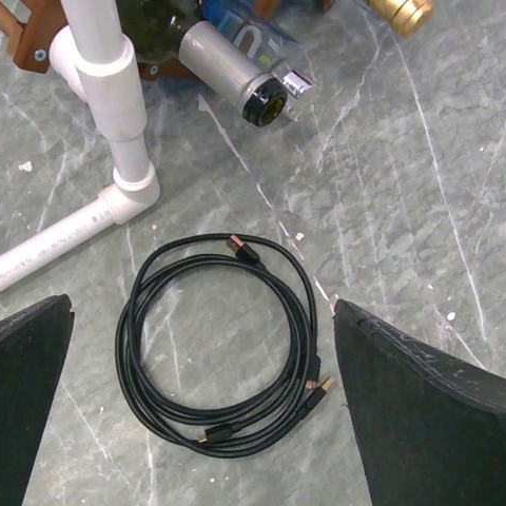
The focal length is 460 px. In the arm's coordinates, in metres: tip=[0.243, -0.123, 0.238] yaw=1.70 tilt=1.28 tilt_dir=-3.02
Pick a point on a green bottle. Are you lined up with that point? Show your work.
Green bottle: pixel (167, 28)
Where the gripper would land, going straight down: (208, 387)
Offset right in the picture ≈ -0.027 m
Offset up in the picture ≈ 0.193 m
Picture right, in the arm's axes = (cos(yaw), sin(yaw)) = (cos(1.70), sin(1.70)) = (-0.129, 0.992)
Picture up, in the arm's axes = (-sin(yaw), cos(yaw)) = (-0.992, -0.129)
Move = offset right × picture right + offset up × picture up = -0.027 × (-0.129, 0.992) + 0.193 × (-0.992, -0.129) = (-0.188, -0.052) m
New position = tip + move = (0.243, -0.123) + (-0.188, -0.052) = (0.055, -0.175) m
Distance to move = √((-0.188)² + (-0.052)²) = 0.195 m
Lined up (within 0.02 m)? 0.195 ≥ 0.02, so no
